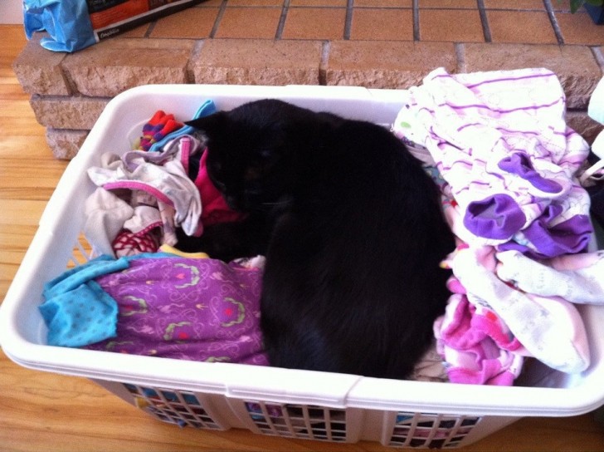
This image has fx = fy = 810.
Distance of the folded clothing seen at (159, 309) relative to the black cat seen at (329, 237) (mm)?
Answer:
About 206 mm apart.
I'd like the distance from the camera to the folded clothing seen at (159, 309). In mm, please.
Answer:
Approximately 897 mm.
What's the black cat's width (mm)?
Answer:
Maybe 207 mm.
